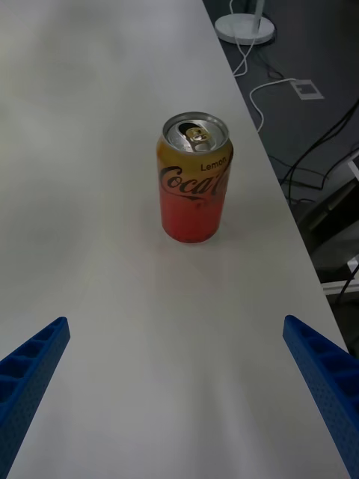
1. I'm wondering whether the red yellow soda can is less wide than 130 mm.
Yes.
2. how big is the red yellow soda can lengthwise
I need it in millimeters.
127
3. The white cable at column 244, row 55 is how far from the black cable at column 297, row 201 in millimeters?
1321
